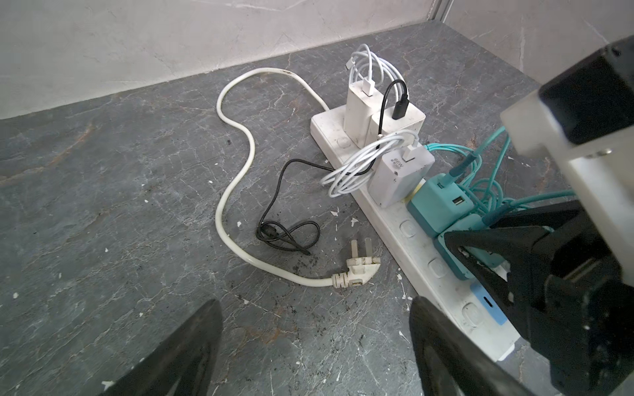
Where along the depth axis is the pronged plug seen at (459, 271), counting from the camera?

19.7 centimeters

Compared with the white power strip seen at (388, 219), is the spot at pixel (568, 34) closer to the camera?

No

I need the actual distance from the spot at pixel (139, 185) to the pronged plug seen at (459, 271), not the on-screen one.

36.2 centimeters

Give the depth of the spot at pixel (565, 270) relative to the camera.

11.0 centimeters

